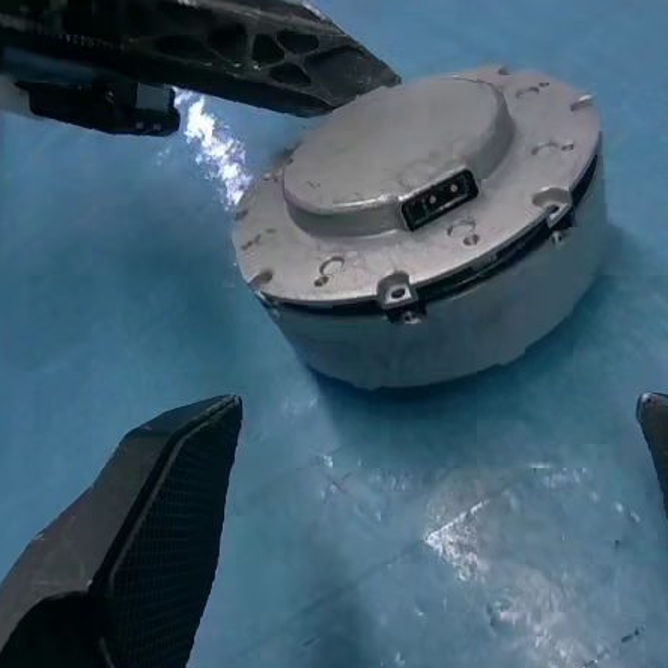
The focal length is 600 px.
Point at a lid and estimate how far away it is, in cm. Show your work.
Position in the image: (403, 151)
Edge pixels: (234, 242), (598, 121)
Size in pixels = sqrt((598 - 234)^2 + (242 - 121)^2) = 384 px
Actual size: about 8.2 cm
Depth = focal length * actual size / size in pixels = 600 * 8.2 / 384 = 12.8 cm
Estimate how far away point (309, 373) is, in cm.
15.5
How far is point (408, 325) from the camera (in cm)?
11.4
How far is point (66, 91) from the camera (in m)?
0.153
